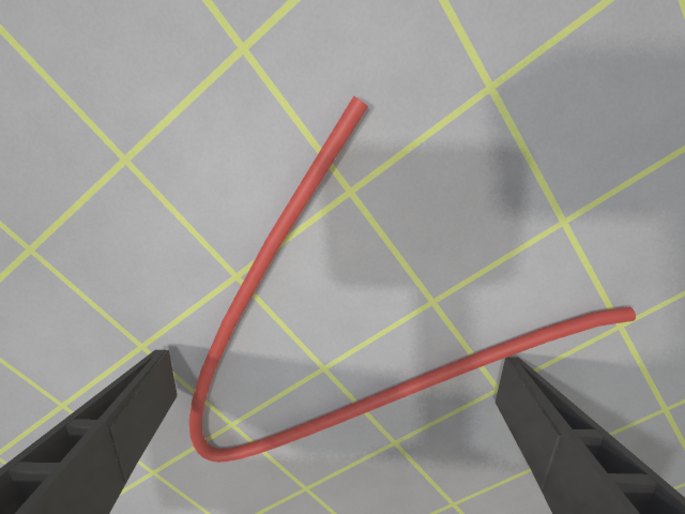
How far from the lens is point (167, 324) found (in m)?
0.108

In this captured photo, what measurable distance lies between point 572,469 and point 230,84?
0.377 feet

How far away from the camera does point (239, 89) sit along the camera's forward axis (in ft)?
0.273

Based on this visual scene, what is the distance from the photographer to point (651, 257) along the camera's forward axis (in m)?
0.098

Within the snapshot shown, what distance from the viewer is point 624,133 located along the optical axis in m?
0.086

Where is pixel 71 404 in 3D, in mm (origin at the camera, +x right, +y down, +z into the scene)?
(-92, 50, 120)

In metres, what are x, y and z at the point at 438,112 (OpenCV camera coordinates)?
(0.023, -0.034, 0.085)

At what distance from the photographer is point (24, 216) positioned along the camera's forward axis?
9.6cm

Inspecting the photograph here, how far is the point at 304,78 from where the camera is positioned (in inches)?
3.24

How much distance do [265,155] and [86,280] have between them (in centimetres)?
6.5

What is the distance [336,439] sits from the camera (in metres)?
0.125

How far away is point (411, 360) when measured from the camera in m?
0.112

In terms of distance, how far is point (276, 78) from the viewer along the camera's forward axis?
0.082 metres

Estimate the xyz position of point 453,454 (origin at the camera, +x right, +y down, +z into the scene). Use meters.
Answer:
(0.040, 0.071, 0.127)
